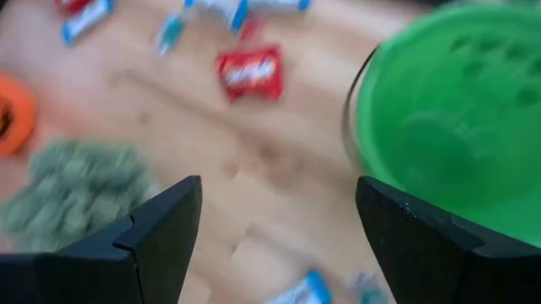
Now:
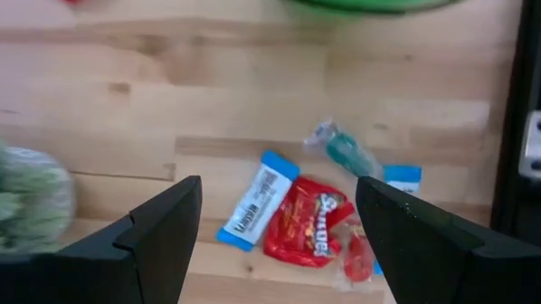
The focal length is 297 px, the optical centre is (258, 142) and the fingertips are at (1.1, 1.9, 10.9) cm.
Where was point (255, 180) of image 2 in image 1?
[292, 291]
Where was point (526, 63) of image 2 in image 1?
out of view
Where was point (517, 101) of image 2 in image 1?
out of view
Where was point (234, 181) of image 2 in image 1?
[275, 280]
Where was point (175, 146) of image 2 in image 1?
[247, 231]
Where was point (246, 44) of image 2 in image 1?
[325, 180]
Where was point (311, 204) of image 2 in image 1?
out of view
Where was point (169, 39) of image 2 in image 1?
[279, 153]
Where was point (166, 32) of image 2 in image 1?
[281, 147]
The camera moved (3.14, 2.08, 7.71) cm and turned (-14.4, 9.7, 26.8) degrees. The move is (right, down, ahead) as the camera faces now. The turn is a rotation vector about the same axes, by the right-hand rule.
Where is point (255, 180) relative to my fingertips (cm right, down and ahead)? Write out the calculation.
Match in image 1: (292, 291)
Lens distortion: small
Corrected for the turn = (292, 291) rotated by (14.4, -9.7, -26.8) degrees = (284, 190)
Disparity in x = 284 - 255 = 29 px
Pixels from centre = 284 - 258 = 26 px
Depth = (focal length × move right - pixels from centre × move ahead) / disparity = (297 × 3.14 - 26 × 7.71) / 29 = (932.58 - 200.46) / 29 = 732.12 / 29 = 25.2 cm
Right of the camera = (x - centre x) × depth / focal length = (255 - 258) × 25.2 / 297 = -0.3 cm
Down from the camera = (y - centre y) × depth / focal length = (180 - 142) × 25.2 / 297 = 3.2 cm
From the fingertips = (right, down, depth) - fingertips = (-0.3, 3.2, 25.2) - (1.1, 1.9, 10.9) = (-1.4, 1.3, 14.3) cm
Would closing now pinch that exact spot? no
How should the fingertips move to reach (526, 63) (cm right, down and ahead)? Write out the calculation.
Match in image 1: out of view, so can't triangulate
Depth by eye ≈ 22.3 cm
Right of the camera ≈ 20.4 cm
Down from the camera ≈ -6.0 cm
From the fingertips = (right, down, depth) - fingertips = (20.4, -6.0, 22.3) - (1.1, 1.9, 10.9) = (19.3, -7.9, 11.4) cm
Would closing now pinch that exact spot? no
